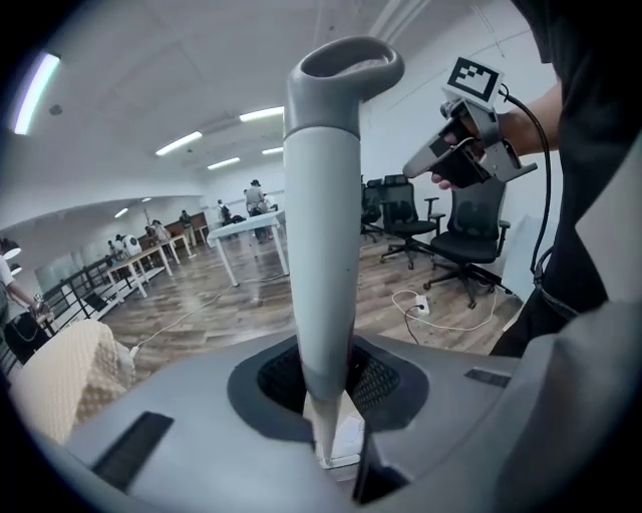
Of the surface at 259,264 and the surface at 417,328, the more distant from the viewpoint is the surface at 259,264.
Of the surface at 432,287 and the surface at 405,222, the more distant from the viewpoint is the surface at 405,222.
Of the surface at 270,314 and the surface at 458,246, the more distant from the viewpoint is the surface at 270,314.
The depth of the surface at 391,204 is 1.87 meters.
